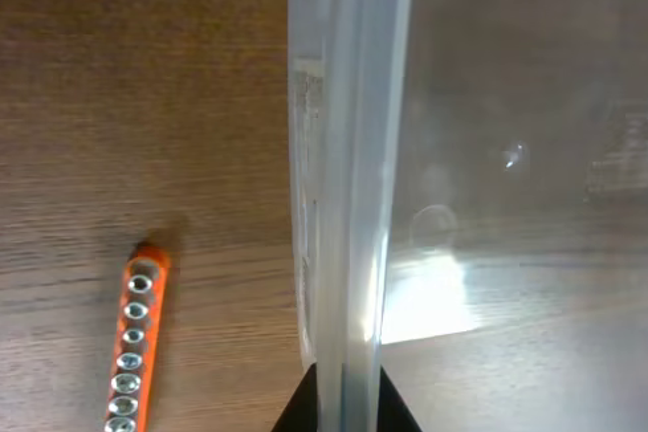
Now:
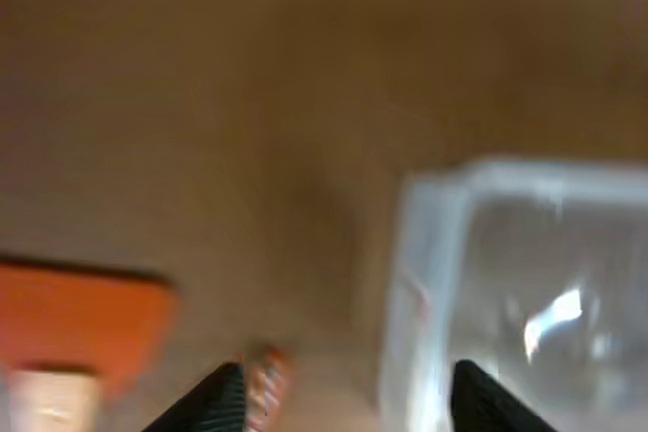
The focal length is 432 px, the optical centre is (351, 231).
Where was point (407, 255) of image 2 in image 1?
[331, 91]
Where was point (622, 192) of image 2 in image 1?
out of view
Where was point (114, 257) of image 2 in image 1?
out of view
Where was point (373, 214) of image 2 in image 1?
[264, 25]
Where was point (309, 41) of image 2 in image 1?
out of view
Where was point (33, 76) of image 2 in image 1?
out of view
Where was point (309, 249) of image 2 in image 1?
[173, 95]
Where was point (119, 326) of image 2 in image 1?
out of view
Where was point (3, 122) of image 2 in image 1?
out of view
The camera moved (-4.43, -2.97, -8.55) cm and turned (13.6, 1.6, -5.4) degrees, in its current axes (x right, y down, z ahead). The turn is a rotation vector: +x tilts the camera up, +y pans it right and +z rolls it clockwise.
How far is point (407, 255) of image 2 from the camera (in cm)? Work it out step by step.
In image 1: (331, 91)
Lens distortion: small
With the camera's turn undone = (331, 91) rotated by (-13.6, -1.6, 5.4) degrees = (328, 196)
Parallax in x = 328 - 407 = -79 px
Pixels from centre = 328 - 351 = -23 px
Depth = (focal length · move right - pixels from centre · move ahead) / parallax = (432 · (-4.43) - (-23) · (-8.55)) / (-79) = (-1913.76 - 196.65) / (-79) = -2110.41 / (-79) = 26.7 cm
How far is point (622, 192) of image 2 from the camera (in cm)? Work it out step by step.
In image 1: out of view, so can't triangulate
Depth ≈ 28.6 cm
